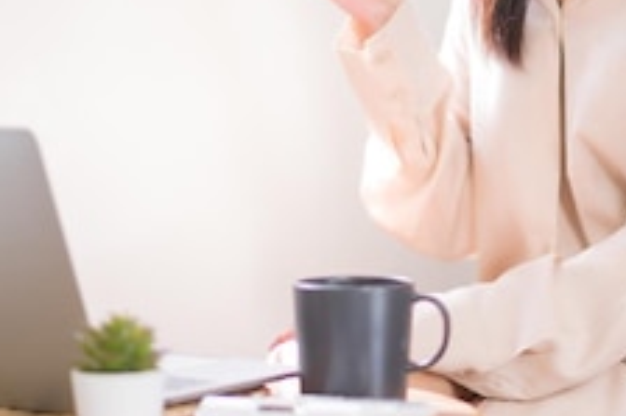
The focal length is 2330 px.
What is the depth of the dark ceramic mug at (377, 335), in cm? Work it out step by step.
Endpoints: (296, 337), (449, 337)
True size ≈ 11.7 cm
Apparent size = 449 - 296 = 153 px
Distance = focal length · true size / apparent size = 2330 · 11.7 / 153 = 178.2 cm
